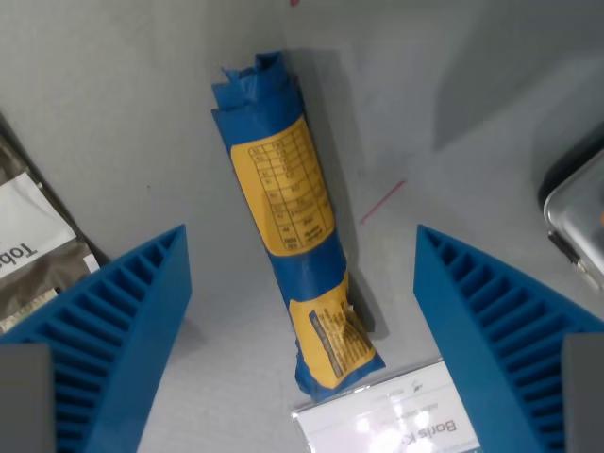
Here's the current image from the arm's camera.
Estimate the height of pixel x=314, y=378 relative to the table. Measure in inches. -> Roughly 1.1 inches.
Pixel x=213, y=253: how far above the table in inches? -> Roughly 0.0 inches.
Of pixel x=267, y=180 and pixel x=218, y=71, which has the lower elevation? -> Pixel x=218, y=71.
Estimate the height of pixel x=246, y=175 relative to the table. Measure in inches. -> Roughly 1.0 inches.
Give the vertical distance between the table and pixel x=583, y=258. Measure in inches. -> Roughly 0.7 inches.
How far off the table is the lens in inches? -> Roughly 9.6 inches.
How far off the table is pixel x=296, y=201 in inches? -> Roughly 1.3 inches.
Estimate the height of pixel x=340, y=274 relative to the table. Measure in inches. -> Roughly 1.0 inches.
